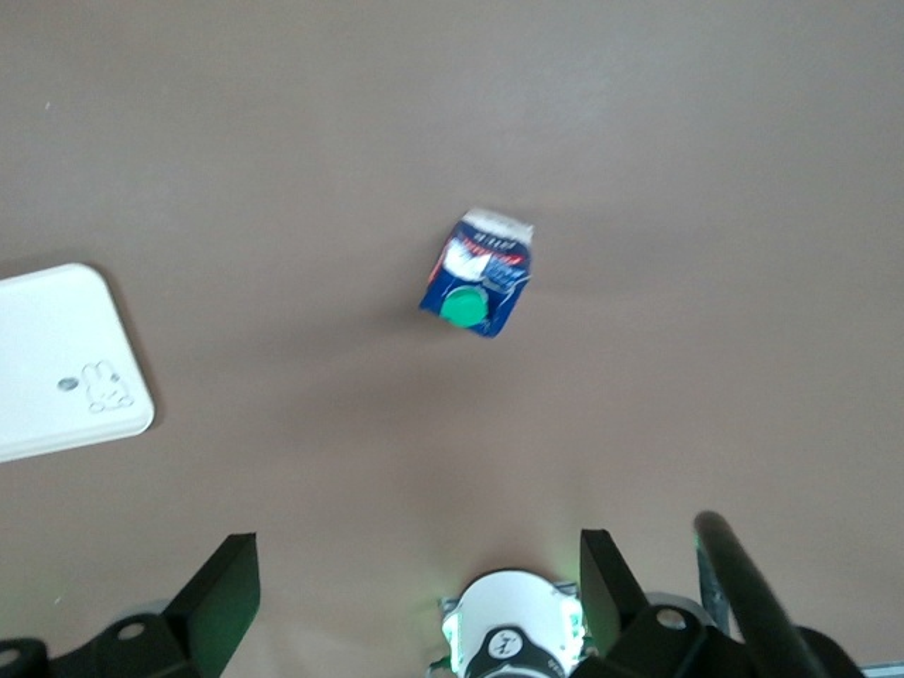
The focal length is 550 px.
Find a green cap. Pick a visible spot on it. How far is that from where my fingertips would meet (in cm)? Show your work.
Where the fingertips would meet: pixel (419, 540), depth: about 16.4 cm
Green cap: pixel (466, 307), depth: about 43.4 cm
Ahead = object depth - fingertip depth = 43.4 - 16.4 = 27.0 cm
Right of the fingertips: about 2.0 cm
Down from the fingertips: about -8.7 cm
Distance = sqrt(ahead^2 + right^2 + down^2) = sqrt(27.0^2 + 2.0^2 + (-8.7)^2) = 28.4 cm
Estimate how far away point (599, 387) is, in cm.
65.1
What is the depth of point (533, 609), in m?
0.68
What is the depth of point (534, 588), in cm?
70.8
